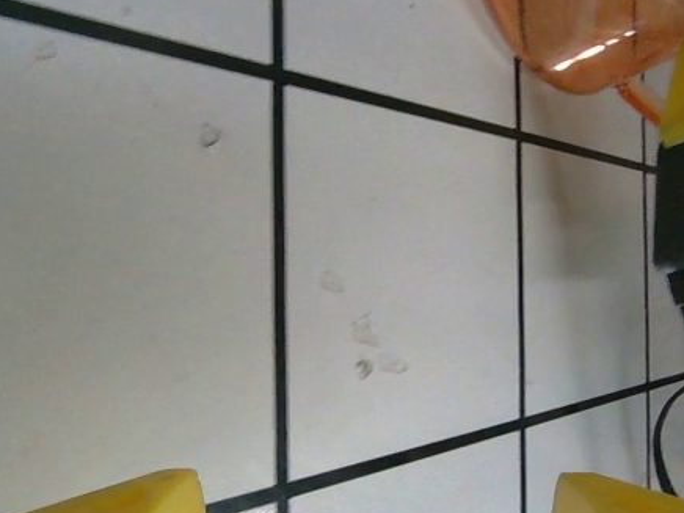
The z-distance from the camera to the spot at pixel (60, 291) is 11.8 cm.
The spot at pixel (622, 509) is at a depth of 7.3 cm.
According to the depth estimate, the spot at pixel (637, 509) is 7.6 cm from the camera.
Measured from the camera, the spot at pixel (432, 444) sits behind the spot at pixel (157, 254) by 5.1 cm.
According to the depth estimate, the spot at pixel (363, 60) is 16.9 cm from the camera.
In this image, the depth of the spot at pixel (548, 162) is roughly 22.6 cm.
